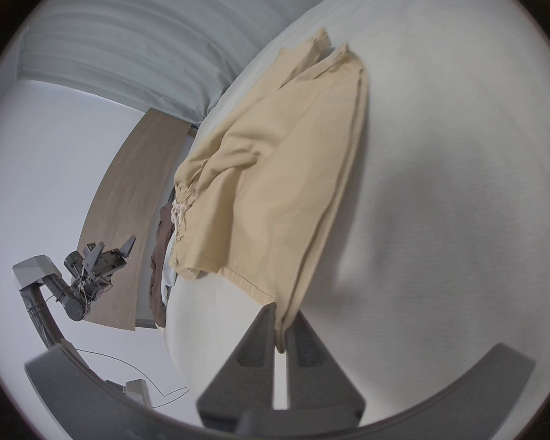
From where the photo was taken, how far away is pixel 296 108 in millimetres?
124

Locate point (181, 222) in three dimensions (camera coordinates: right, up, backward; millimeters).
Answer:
(-225, -5, -351)

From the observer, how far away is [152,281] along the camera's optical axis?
1.594 feet

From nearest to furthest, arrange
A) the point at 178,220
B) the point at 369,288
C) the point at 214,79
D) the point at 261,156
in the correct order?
the point at 369,288
the point at 261,156
the point at 178,220
the point at 214,79

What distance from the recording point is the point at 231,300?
151 mm

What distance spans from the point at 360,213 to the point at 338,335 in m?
0.066

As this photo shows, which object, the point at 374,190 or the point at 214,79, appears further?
the point at 214,79

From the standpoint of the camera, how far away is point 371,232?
0.073 m

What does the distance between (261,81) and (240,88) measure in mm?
454

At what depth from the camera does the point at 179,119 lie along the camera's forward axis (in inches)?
42.61

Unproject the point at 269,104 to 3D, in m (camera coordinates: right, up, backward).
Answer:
(-0.006, 0.113, -0.137)

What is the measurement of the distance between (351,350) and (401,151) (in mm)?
106

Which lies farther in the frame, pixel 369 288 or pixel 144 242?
pixel 144 242

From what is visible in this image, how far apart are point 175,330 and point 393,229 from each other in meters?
0.451

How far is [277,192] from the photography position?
0.111m

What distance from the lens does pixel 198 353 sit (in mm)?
183

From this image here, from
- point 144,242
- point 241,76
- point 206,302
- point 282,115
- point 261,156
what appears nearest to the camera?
point 282,115

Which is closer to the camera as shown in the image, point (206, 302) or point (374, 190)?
point (374, 190)

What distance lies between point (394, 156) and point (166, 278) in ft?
1.688

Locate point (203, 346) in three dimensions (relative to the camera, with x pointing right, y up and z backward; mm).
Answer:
(-102, -177, -177)

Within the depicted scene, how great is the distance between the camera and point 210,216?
7.12 inches

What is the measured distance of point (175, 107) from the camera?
1001 millimetres

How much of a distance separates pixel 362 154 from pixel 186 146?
4.466 feet
